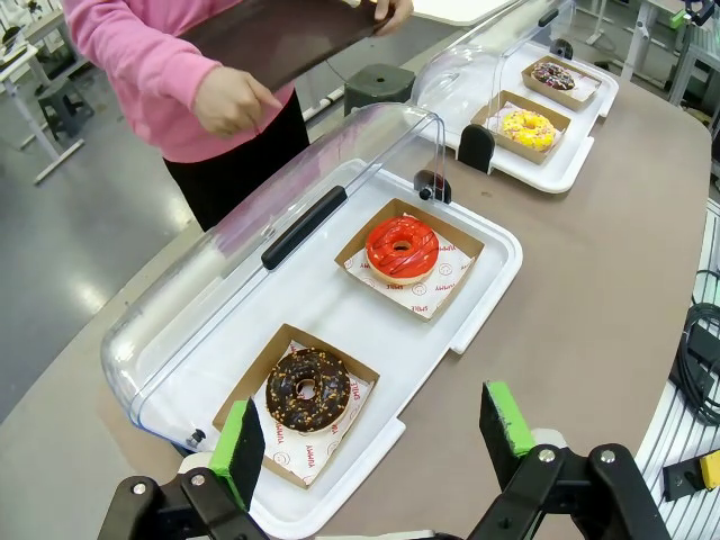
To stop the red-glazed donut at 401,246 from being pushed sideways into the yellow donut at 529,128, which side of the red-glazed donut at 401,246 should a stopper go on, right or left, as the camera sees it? right
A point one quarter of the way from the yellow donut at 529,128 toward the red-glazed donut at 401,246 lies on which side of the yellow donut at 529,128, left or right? left
